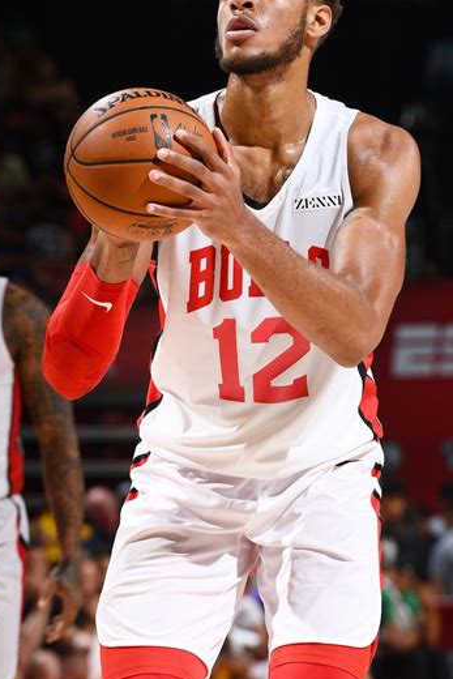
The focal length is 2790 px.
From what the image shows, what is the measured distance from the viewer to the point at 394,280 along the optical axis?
259 inches

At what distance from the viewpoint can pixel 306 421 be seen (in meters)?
6.94

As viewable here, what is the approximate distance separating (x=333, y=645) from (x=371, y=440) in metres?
0.83

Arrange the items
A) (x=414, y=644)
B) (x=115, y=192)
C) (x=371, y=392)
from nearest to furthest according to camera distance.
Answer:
(x=115, y=192) → (x=371, y=392) → (x=414, y=644)

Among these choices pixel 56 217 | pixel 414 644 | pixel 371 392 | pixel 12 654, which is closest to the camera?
pixel 371 392

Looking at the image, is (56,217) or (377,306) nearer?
(377,306)

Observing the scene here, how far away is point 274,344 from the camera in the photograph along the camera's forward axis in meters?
6.98

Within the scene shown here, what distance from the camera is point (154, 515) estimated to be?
6861 mm

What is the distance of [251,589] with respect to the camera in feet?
57.5

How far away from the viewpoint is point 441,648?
1890 centimetres

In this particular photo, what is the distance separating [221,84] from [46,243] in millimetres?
4221

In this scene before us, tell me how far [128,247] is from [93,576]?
28.3ft

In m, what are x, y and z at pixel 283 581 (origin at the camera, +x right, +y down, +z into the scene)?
(0.14, 0.58, 6.68)

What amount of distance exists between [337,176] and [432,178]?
1874cm

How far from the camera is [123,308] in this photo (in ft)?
23.0

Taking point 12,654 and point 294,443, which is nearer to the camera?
point 294,443

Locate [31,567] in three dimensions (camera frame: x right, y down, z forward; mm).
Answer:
(-1055, 1235, 15123)

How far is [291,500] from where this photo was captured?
682 cm

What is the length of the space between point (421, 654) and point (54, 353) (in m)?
11.3

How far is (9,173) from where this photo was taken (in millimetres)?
24724

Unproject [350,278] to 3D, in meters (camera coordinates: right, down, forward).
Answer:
(0.28, -0.14, 6.38)

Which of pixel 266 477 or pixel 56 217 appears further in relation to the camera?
pixel 56 217

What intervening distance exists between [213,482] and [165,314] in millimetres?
553
